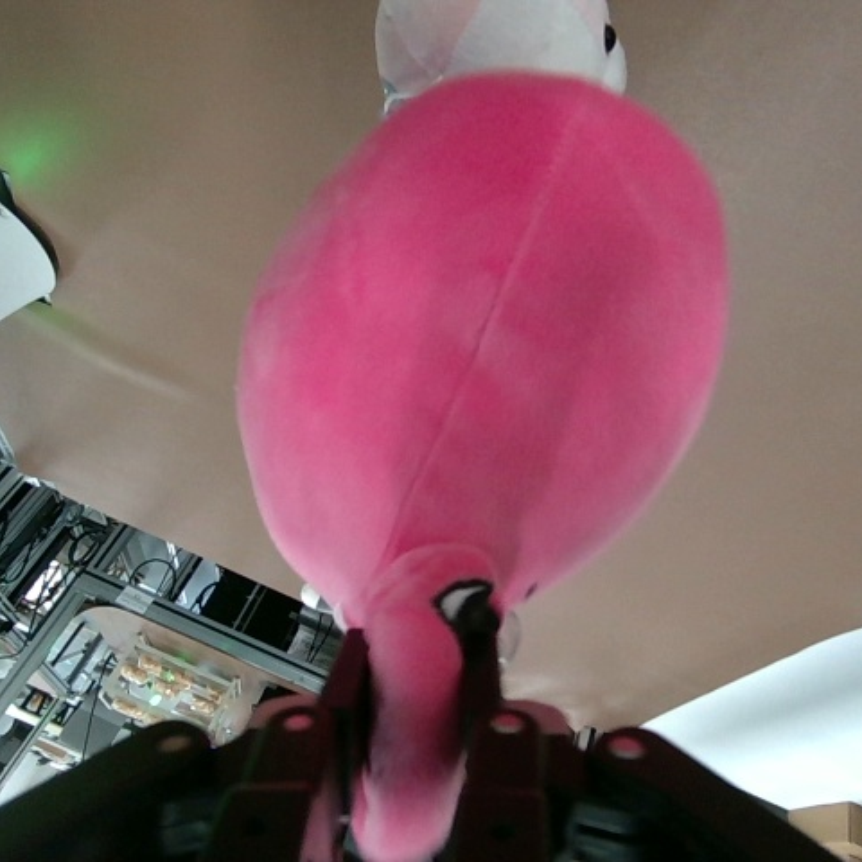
Is the smaller pale-pink-and-white plush left or right of the robot hand?
right
The smaller pale-pink-and-white plush relative to the end effector axis, up/down, as seen from the wrist camera? [millimetres]
up: 194
